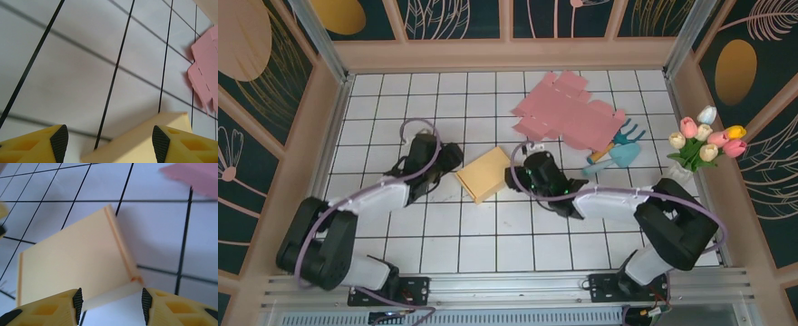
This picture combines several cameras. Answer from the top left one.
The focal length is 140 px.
<question>Determine whether the yellow box located at (136, 142) is within 200 millimetres of the end-effector fingertips. Yes or no?</question>
<answer>Yes</answer>
<question>How far away is the pink sheet located at (206, 68) from the hand's fingertips? No need to be exact.</question>
<answer>About 357 millimetres</answer>
